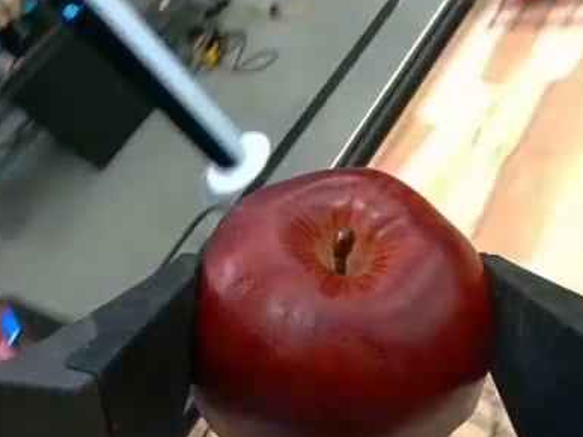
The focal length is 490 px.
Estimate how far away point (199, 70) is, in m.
2.72
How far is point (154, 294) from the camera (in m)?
0.08
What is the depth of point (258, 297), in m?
0.09
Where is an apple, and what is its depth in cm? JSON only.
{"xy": [345, 300], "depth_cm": 8.5}
